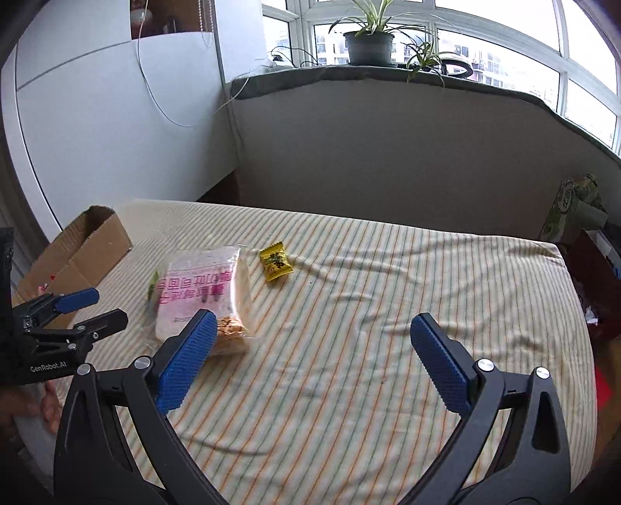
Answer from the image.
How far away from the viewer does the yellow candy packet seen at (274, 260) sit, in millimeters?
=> Approximately 240 mm.
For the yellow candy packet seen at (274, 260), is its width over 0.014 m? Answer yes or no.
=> Yes.
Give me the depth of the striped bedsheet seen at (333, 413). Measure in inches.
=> Approximately 5.3 in.
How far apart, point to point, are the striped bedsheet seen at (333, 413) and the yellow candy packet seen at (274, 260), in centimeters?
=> Approximately 15.4 cm.
